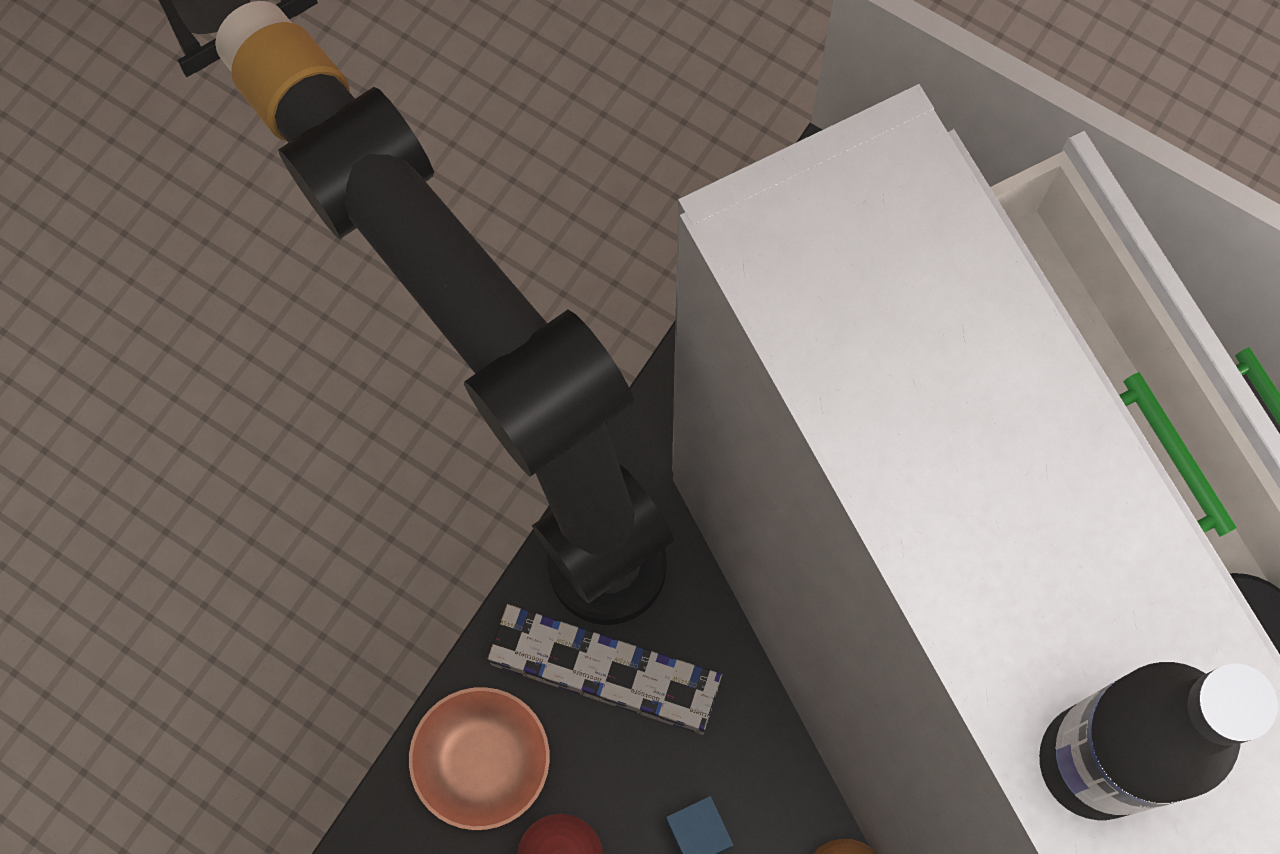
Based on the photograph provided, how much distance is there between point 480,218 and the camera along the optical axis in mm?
2404

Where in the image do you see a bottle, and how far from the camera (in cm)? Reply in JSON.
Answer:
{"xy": [1154, 738], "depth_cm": 74.2}

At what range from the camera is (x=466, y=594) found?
225.8 centimetres

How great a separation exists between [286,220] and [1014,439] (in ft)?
5.346

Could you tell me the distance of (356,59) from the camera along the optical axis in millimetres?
2473

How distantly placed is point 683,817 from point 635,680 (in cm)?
12.0

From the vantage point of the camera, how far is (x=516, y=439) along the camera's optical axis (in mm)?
1139

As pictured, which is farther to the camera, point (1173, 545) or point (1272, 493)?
point (1272, 493)

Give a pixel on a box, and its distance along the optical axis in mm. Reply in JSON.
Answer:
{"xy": [605, 669], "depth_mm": 1482}

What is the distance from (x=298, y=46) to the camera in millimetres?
1325

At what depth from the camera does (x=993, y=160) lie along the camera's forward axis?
158.2cm

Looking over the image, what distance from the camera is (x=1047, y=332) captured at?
0.973m

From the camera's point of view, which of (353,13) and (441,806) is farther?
(353,13)

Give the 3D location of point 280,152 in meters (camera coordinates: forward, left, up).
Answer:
(1.284, 0.262, 0.200)

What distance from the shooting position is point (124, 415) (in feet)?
7.647

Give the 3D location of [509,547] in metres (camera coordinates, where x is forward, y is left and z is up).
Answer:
(2.275, 0.168, -0.155)

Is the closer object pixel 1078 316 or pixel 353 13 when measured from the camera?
pixel 1078 316

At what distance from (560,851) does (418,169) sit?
55.1 centimetres

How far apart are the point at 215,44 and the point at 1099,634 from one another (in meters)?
0.827
